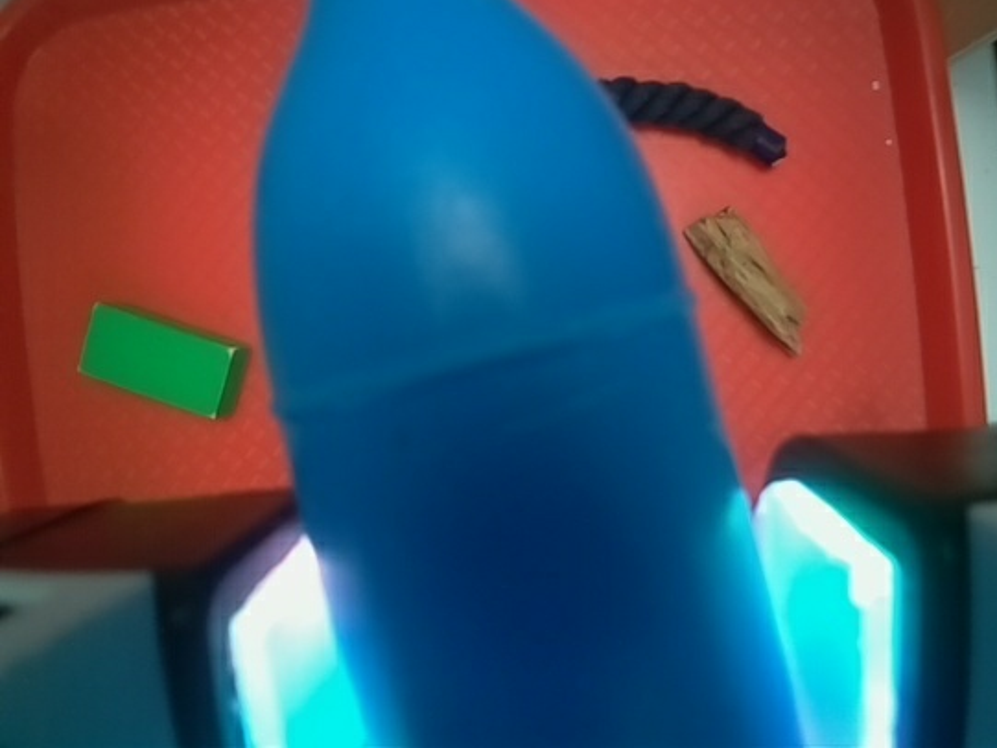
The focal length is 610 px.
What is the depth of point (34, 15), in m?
0.23
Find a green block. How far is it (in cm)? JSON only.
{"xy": [157, 360], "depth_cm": 23.2}
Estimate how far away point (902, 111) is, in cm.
25.4
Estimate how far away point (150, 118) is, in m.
0.24
